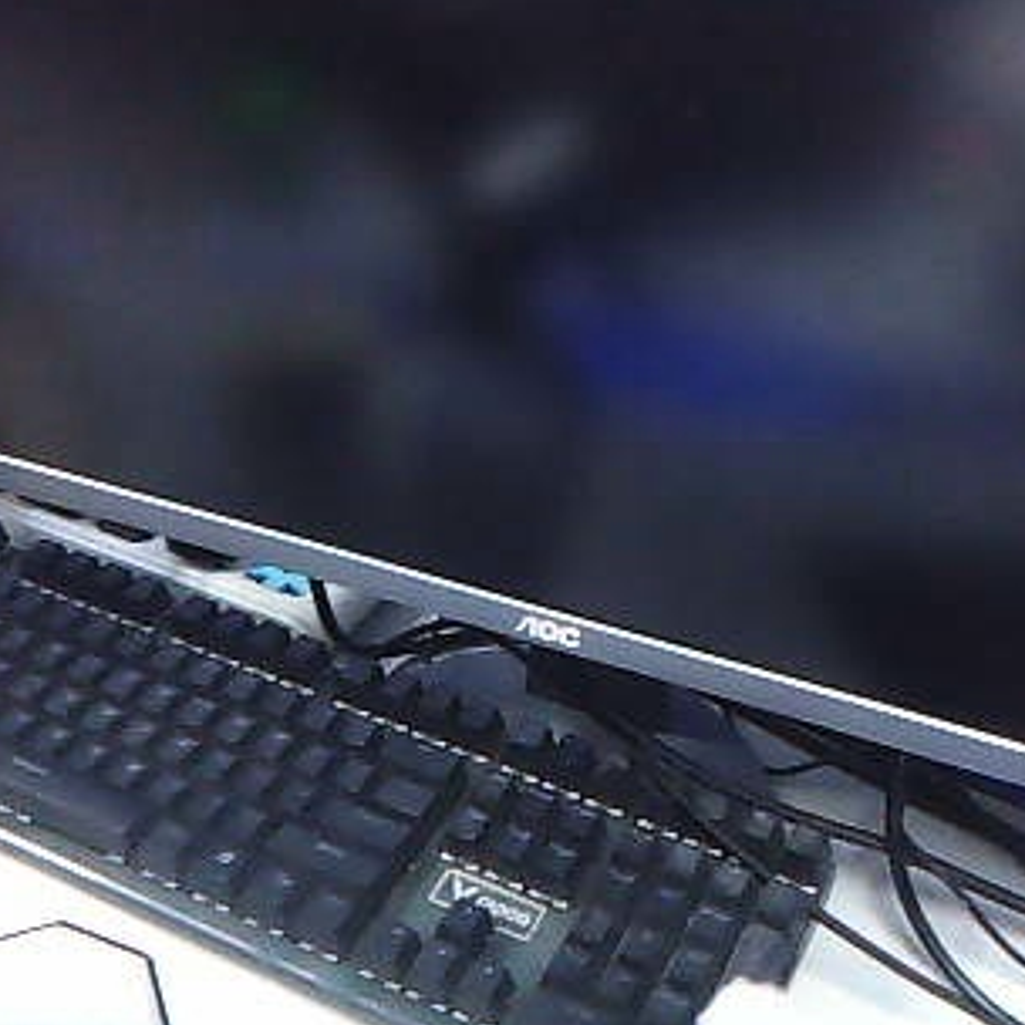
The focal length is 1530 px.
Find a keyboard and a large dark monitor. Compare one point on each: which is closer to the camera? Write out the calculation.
Keyboard: pixel (413, 847), depth ≈ 59.0 cm
Large dark monitor: pixel (908, 207), depth ≈ 43.6 cm
Comparison: 43.6 < 59.0
Closer to the camera: large dark monitor
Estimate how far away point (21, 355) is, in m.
0.58
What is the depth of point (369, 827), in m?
0.59
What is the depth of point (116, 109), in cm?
50.8
